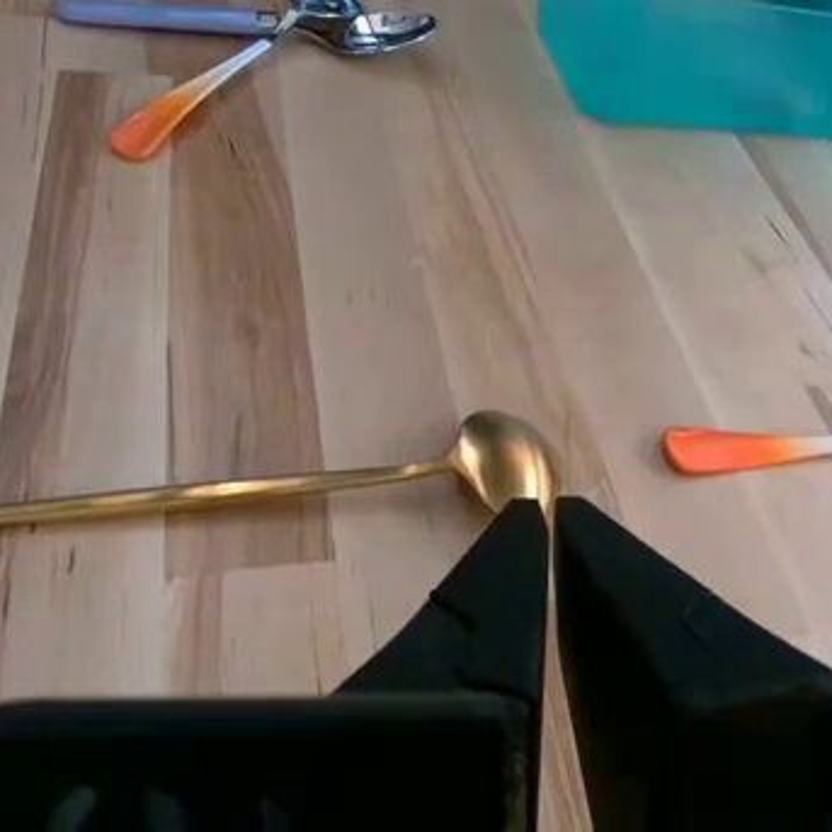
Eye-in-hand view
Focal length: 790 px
### Between the orange-handled spoon at (x=139, y=137) and the gold spoon at (x=500, y=459), which has the larger pixel column number, counting from the image's left edge: the gold spoon at (x=500, y=459) or the orange-handled spoon at (x=139, y=137)?
the gold spoon

### If the image's left-right axis were reversed, which side of the gold spoon at (x=500, y=459) would the orange-handled spoon at (x=139, y=137) be on: right or left?
right

